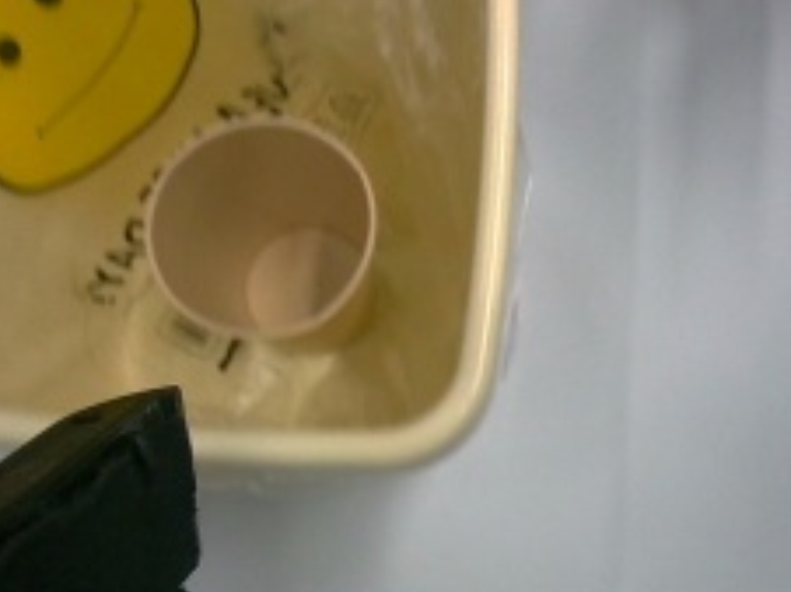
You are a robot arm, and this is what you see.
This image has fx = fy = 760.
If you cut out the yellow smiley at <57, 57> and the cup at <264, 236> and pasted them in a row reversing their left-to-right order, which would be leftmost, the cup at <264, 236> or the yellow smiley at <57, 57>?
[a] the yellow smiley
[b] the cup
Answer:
b
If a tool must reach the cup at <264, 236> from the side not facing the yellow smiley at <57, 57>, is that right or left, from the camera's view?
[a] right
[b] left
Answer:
a
